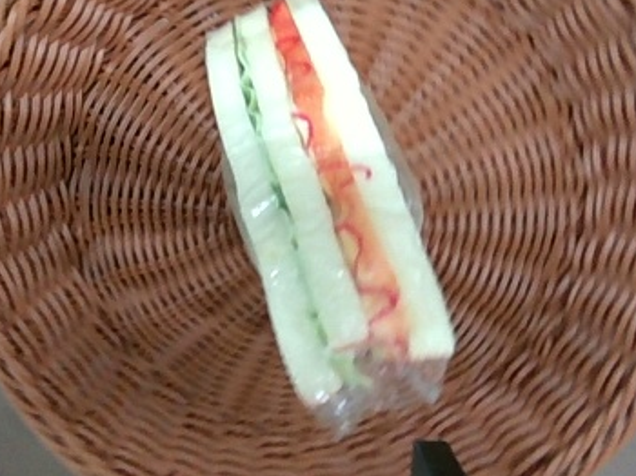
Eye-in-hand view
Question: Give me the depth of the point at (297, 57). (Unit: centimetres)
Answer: roughly 24.4 cm

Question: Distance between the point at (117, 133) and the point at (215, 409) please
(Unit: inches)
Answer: roughly 5.4 in

